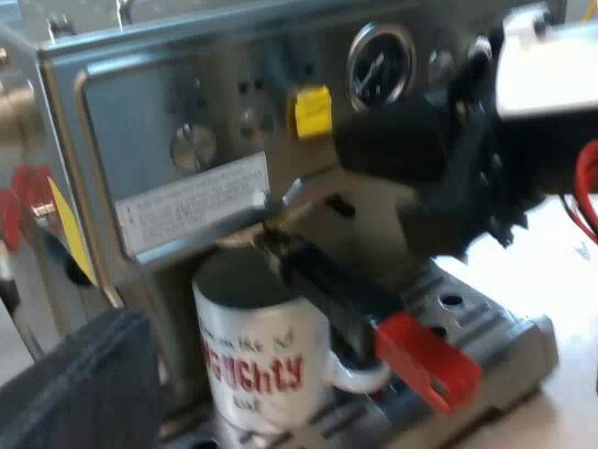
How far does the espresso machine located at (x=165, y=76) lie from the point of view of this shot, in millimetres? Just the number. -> 256
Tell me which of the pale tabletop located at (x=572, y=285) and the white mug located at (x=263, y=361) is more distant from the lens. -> pale tabletop
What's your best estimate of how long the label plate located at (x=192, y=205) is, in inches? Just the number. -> 2.7
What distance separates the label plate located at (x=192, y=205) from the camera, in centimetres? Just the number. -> 28.5
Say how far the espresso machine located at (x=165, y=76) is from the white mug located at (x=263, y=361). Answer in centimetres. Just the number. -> 19.8
